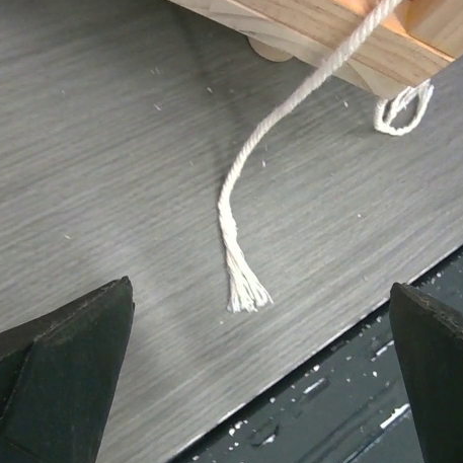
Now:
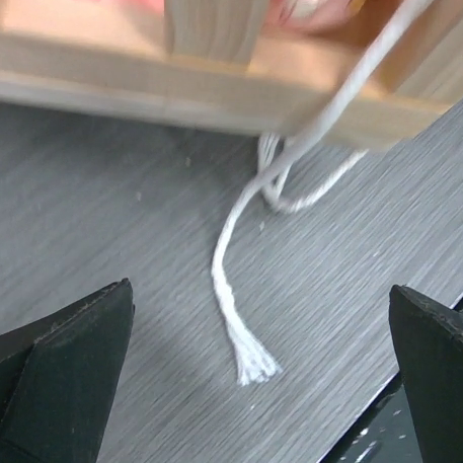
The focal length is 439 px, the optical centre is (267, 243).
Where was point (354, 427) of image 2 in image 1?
[308, 361]
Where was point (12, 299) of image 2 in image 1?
[19, 169]
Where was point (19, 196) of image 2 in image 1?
[46, 76]
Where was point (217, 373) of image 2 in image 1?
[195, 284]
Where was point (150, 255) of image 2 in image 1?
[157, 163]
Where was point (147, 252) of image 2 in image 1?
[155, 160]
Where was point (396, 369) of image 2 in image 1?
[356, 320]
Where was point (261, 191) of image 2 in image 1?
[269, 135]
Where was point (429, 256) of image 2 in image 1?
[403, 230]
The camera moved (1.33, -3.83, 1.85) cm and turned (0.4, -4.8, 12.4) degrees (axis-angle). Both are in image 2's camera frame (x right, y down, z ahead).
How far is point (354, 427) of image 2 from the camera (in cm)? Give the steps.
Same point in image 1: (308, 361)
Lens distortion: small
Corrected for the turn = (308, 361) rotated by (-0.4, 4.8, -12.4) degrees = (371, 350)
Shift in y = 350 − 427 = -77 px
Pixels from centre = 350 − 243 = 107 px
Depth = (focal length × move down − pixels from centre × move ahead) ÷ shift = (439 × (-3.83) − 107 × 1.85) ÷ (-77) = (-1681.37 − 197.95) ÷ (-77) = -1879.32 ÷ (-77) = 24.4 cm
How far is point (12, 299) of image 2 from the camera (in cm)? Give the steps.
Same point in image 1: (19, 169)
Lens distortion: small
Corrected for the turn = (19, 169) rotated by (-0.4, 4.8, -12.4) degrees = (56, 224)
Shift in y = 224 − 299 = -75 px
Pixels from centre = 224 − 243 = -19 px
Depth = (focal length × move down − pixels from centre × move ahead) ÷ shift = (439 × (-3.83) − (-19) × 1.85) ÷ (-75) = (-1681.37 − (-35.15)) ÷ (-75) = -1646.22 ÷ (-75) = 21.9 cm
